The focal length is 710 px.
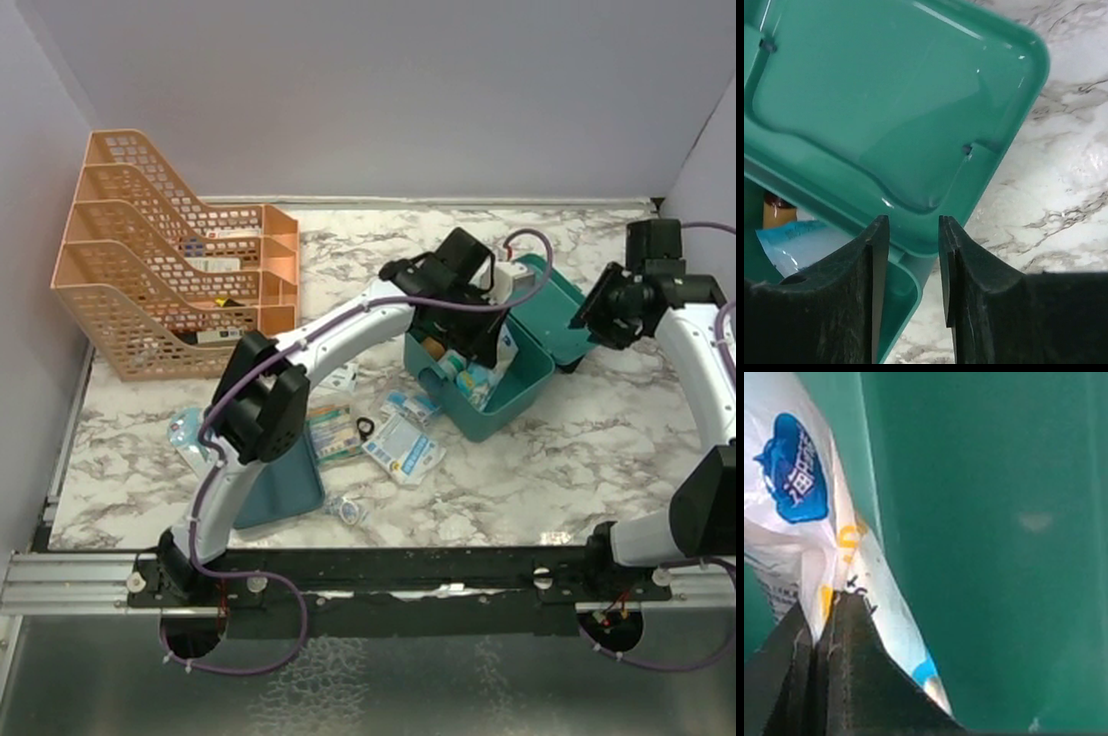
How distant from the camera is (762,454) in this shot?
0.359 feet

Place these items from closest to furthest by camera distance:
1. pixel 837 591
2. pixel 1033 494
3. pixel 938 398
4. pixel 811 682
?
pixel 811 682, pixel 837 591, pixel 1033 494, pixel 938 398

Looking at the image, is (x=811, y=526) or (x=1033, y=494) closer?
(x=811, y=526)

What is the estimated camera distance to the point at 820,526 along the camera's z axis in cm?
11.5

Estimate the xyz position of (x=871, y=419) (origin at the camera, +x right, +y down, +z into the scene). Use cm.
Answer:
(-2.0, -4.8, 25.0)

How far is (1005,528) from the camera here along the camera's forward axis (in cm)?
20.0

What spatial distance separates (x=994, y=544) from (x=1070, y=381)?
58 millimetres

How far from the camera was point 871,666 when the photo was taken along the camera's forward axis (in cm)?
10.2

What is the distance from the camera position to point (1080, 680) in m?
0.187

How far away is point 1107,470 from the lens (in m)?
0.162

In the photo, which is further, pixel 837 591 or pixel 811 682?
pixel 837 591

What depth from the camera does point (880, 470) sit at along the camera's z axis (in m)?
0.255

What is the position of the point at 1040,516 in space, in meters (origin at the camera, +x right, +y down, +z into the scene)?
(0.029, -0.010, 0.186)

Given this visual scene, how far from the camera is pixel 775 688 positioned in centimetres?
9.2

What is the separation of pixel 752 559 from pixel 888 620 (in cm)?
3.5

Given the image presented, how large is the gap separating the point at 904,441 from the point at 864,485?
0.028 m

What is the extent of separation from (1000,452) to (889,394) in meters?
0.060

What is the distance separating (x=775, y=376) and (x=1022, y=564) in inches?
3.91

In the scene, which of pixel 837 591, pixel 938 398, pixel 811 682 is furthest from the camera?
pixel 938 398

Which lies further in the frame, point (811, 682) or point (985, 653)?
point (985, 653)

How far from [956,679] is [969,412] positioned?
9.2 centimetres

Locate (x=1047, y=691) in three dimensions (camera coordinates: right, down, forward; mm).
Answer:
(33, 37, 200)

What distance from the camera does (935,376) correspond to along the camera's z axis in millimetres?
211
